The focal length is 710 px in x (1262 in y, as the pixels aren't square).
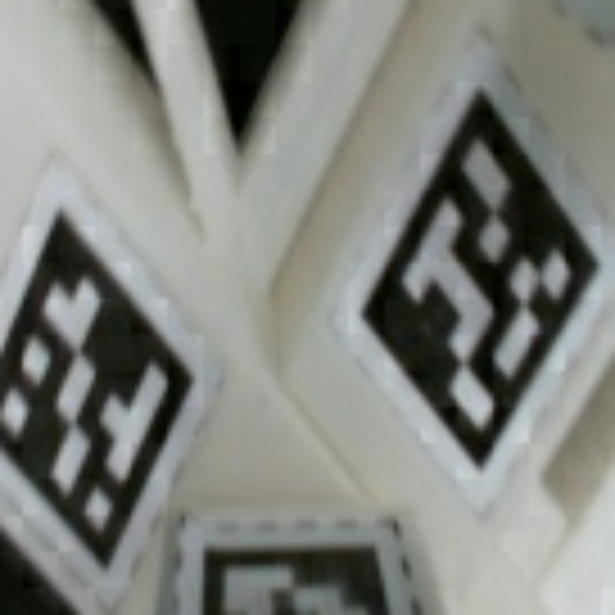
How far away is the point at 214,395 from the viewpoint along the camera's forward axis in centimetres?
8.6

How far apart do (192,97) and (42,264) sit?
0.070 ft

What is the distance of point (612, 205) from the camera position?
0.084 m

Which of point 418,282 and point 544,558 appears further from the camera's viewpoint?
point 544,558

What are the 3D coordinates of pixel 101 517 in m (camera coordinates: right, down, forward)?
(-0.026, 0.015, 0.088)

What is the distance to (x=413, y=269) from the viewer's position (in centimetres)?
8.4

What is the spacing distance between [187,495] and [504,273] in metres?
0.041

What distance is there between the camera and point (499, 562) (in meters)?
0.118

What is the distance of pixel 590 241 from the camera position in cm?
8.5

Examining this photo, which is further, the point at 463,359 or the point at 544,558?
the point at 544,558

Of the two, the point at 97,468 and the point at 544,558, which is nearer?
the point at 97,468

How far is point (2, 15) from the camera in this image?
7.7 cm

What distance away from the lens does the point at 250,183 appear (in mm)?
89

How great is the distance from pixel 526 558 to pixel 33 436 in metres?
0.128

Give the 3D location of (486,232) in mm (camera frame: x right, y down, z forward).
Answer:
(20, -5, 84)

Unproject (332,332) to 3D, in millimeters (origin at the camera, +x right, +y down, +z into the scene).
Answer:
(3, 2, 85)

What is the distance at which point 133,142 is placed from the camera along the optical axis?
8.8cm

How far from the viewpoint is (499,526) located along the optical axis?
0.092 m

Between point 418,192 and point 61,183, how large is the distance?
41 mm

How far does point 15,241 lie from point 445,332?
1.99 inches
